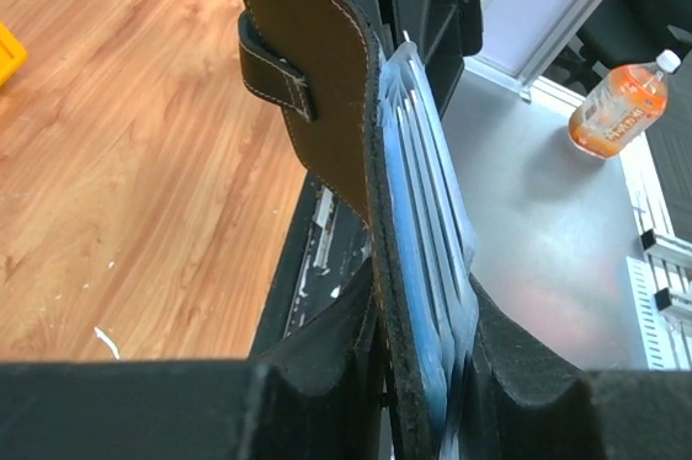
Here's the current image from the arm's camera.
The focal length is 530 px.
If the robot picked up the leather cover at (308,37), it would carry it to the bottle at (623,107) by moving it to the right in the frame.
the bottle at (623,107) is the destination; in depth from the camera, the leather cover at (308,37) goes farther
